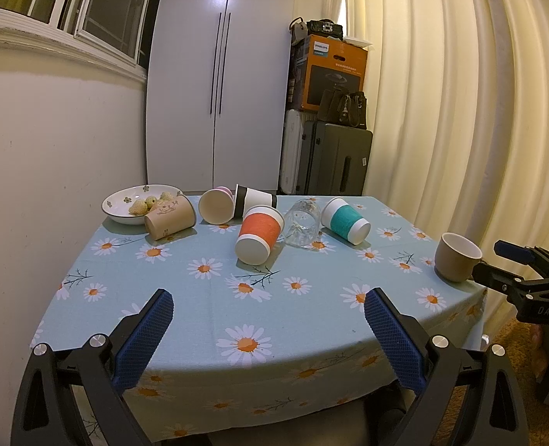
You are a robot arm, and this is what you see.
Taking the tan mug at (457,257) as the reference, how far behind it is the wardrobe at (219,82) in depth in centimetres? Format: JSON -> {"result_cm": 109.2}
Say how much deeper the point at (440,156) sits than the orange cup at (260,234). Answer in centimetres. Format: JSON -> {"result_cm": 53.4}
the depth at the teal cup at (345,220) in centimetres? Format: JSON -> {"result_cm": 46.7}
Determine whether the box at (333,74) is located at a distance greater than 200 centimeters from the camera. Format: JSON -> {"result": false}
From where this photo was taken, how far away is the black-banded cup at (255,198) in centimetres? Format: JSON -> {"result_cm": 50.9}
